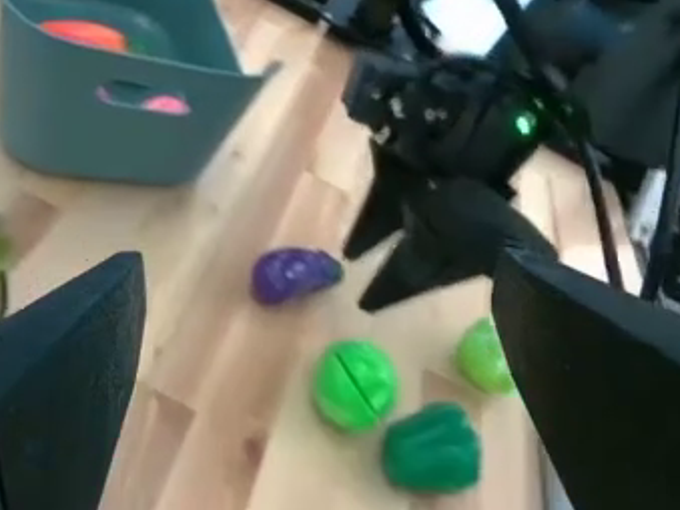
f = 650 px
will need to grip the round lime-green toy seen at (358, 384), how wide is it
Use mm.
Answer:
Approximately 49 millimeters.
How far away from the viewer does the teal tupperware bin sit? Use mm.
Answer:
Approximately 412 millimeters.
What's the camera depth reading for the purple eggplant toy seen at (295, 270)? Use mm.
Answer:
Approximately 432 millimeters.
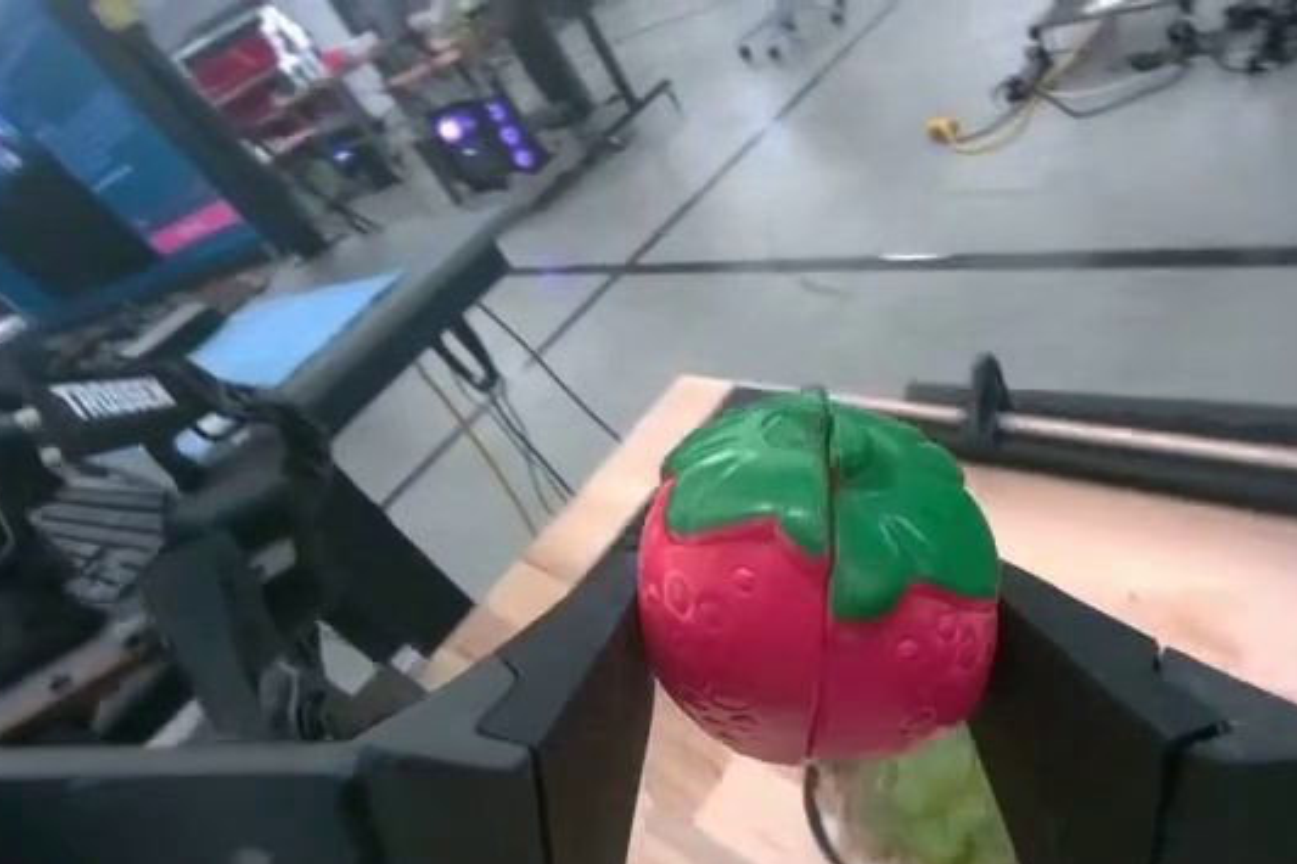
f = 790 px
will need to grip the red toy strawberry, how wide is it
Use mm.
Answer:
Approximately 38 millimeters.
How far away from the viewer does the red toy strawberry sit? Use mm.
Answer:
Approximately 77 millimeters.
